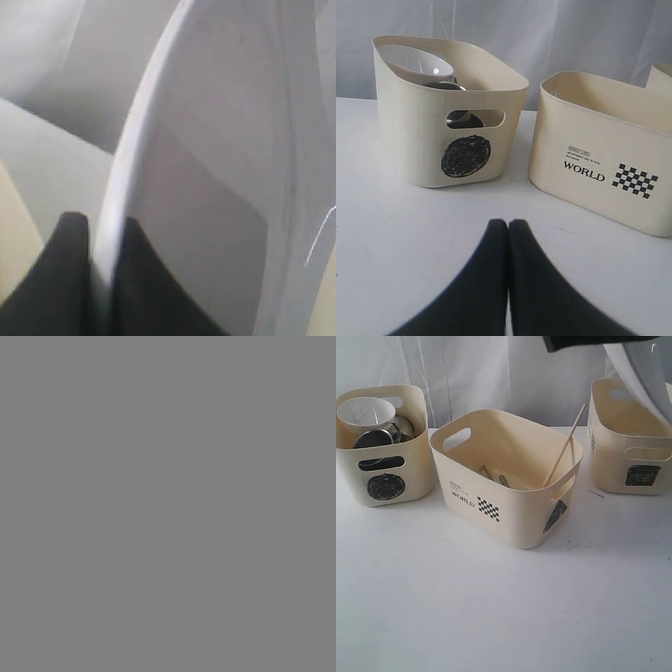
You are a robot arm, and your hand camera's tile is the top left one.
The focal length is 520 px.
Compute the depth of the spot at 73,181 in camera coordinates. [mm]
658 millimeters.

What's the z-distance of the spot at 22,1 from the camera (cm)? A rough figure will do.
63 centimeters.

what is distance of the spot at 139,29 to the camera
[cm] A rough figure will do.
61 centimeters.

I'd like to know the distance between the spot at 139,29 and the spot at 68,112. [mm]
174 millimeters.

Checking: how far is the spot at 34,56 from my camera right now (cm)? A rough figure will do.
67 centimeters.

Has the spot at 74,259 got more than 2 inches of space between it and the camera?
Yes.

